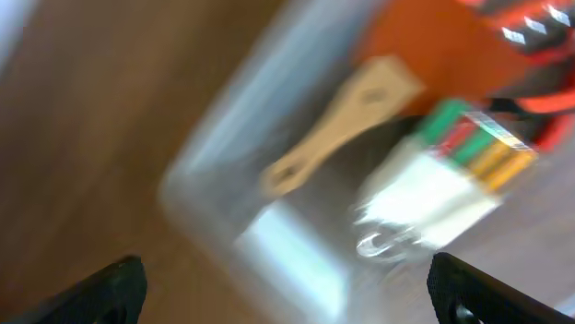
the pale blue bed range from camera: Not in view
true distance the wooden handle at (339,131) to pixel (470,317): 0.14 m
